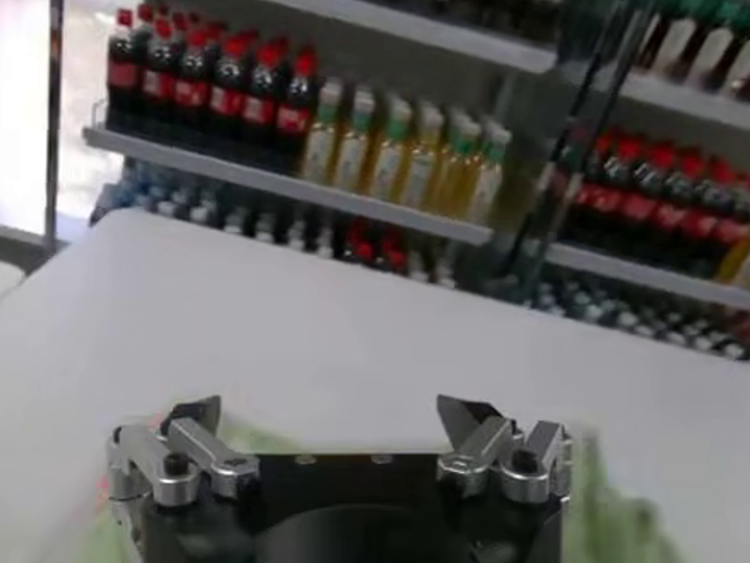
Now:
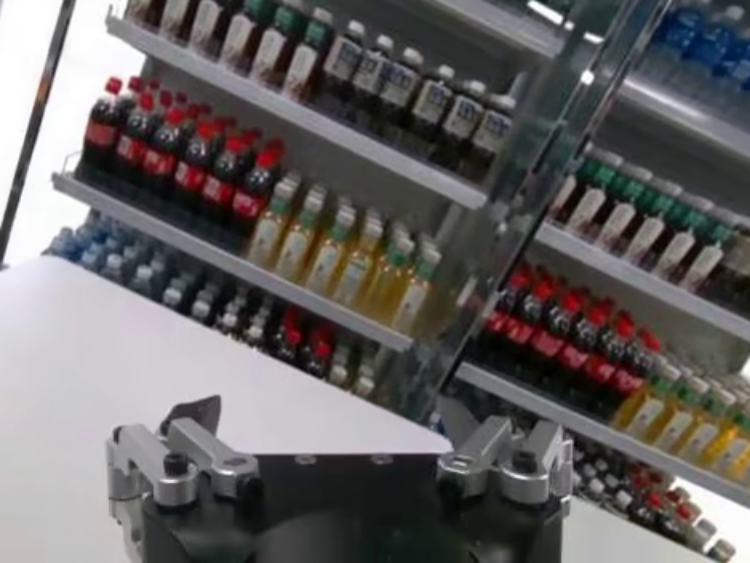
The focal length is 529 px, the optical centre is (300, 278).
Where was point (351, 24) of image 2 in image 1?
out of view
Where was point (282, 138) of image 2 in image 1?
[312, 40]
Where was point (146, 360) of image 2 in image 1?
[265, 300]
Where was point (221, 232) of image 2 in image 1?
[270, 155]
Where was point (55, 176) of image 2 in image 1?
[86, 131]
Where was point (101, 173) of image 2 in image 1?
[132, 117]
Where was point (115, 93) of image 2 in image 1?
[129, 26]
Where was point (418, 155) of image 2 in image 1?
[471, 24]
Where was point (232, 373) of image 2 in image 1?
[352, 297]
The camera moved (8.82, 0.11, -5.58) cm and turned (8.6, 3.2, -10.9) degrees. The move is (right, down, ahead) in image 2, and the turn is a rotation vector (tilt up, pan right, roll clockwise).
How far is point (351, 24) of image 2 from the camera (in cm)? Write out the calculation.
In image 1: out of view, so can't triangulate
Depth ≈ 110.8 cm
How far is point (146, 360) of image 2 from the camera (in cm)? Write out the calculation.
In image 1: (265, 300)
Lens distortion: small
With the camera's turn undone = (265, 300) rotated by (-8.6, -3.2, 10.9) degrees = (223, 370)
Parallax in x = 223 − 146 = 77 px
Pixels from centre = 223 − 300 = -77 px
Depth = (focal length × move right − pixels from centre × move ahead) / parallax = (529 × 8.82 − (-77) × (-5.58)) / 77 = (4665.78 − 429.66) / 77 = 4236.12 / 77 = 55.0 cm
